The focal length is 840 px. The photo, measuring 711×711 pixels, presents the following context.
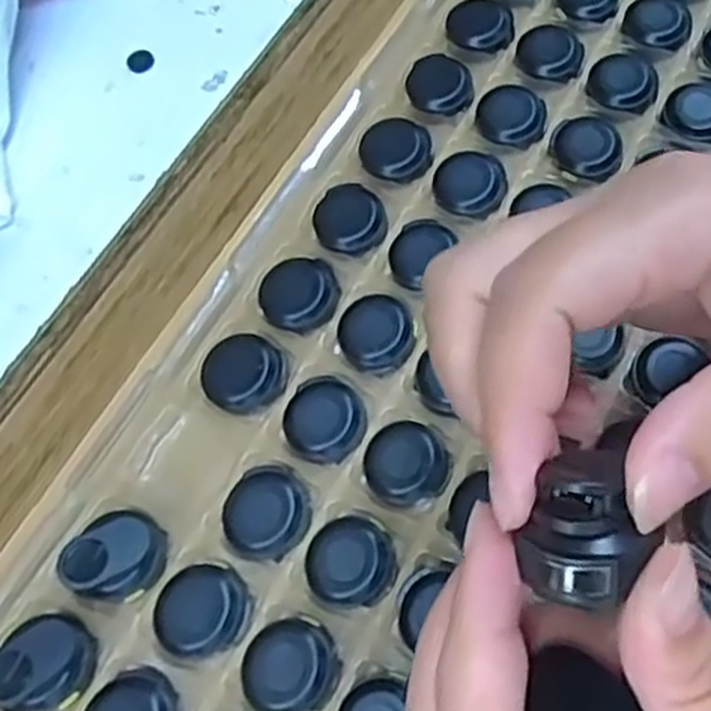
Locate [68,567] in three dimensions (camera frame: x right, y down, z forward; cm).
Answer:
(-9.0, 6.6, 31.7)

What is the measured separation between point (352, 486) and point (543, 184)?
14.1 centimetres

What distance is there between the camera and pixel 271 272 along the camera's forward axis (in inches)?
13.77

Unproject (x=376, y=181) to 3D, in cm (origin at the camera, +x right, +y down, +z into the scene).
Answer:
(1.1, -7.6, 35.5)

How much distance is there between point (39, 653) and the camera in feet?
1.034

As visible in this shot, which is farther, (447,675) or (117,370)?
(117,370)

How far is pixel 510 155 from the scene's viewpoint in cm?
34.7

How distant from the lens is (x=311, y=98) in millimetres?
374

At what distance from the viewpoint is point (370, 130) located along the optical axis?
1.193ft

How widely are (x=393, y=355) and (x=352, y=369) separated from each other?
0.053ft

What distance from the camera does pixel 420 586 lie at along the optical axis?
0.990 feet

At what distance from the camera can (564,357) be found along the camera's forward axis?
0.155 metres

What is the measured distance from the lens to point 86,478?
348 millimetres

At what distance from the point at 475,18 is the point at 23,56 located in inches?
7.29

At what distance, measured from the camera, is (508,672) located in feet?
0.520

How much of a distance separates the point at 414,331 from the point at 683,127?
14.3 centimetres

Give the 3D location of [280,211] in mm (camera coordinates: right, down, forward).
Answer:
(-28, -63, 360)

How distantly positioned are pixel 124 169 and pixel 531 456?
0.216 meters

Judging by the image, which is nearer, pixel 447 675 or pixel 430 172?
pixel 447 675

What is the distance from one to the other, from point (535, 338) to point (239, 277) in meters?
0.214
